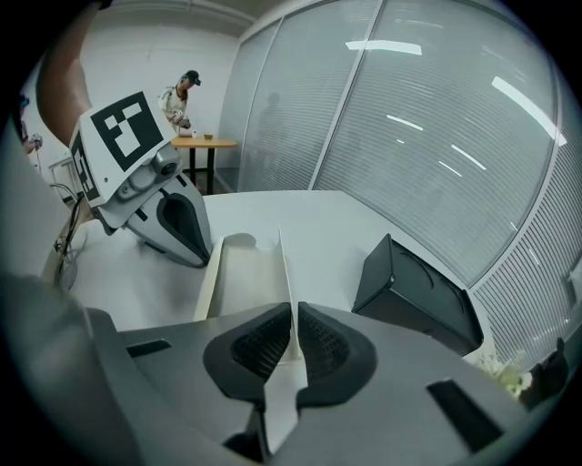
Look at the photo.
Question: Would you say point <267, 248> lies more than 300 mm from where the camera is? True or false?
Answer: False.

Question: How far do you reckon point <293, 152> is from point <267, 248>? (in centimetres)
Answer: Straight line: 95.2 cm.

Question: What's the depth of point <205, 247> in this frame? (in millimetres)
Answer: Somewhere near 161 mm.

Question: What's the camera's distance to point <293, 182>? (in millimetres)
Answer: 1017 mm or so.

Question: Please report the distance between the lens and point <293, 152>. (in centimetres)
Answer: 93.9 cm.

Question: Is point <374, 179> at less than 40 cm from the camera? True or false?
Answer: False.

